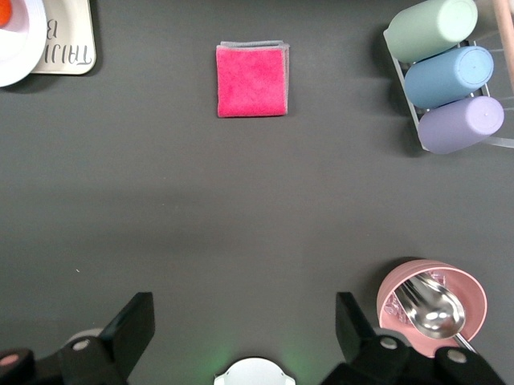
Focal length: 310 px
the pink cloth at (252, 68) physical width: 117 mm
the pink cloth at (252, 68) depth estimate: 515 mm
